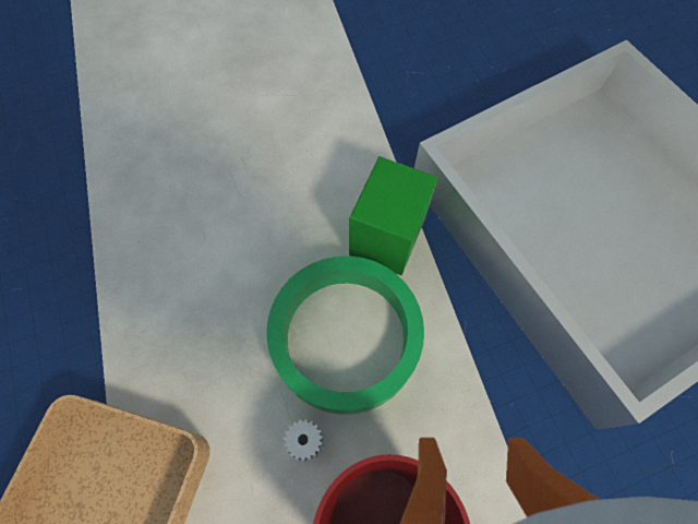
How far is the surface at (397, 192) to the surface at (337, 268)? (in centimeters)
6
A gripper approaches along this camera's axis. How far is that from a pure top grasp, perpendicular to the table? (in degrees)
23
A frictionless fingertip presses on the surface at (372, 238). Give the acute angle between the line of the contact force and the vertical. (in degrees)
90
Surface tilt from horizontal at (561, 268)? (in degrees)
0
